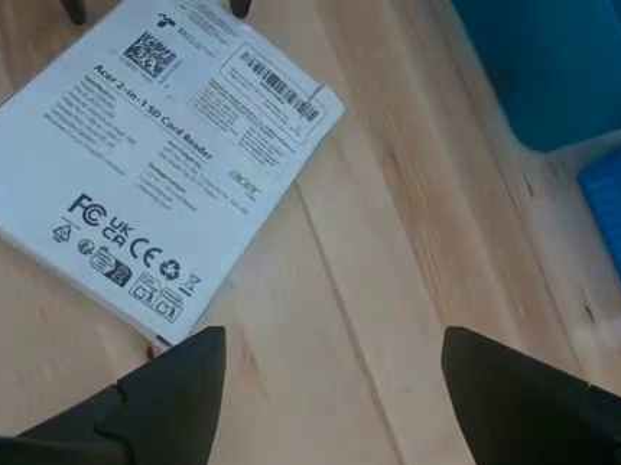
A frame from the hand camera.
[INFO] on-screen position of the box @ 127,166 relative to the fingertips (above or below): above
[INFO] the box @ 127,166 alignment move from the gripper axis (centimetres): 6.1 left, 3.3 up
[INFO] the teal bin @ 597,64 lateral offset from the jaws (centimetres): 13.3 right
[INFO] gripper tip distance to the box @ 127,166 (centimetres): 8.5
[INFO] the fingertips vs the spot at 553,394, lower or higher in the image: higher
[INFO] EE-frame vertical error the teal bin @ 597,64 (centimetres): 6.7 up
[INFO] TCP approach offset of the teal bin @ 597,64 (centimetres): 14.3
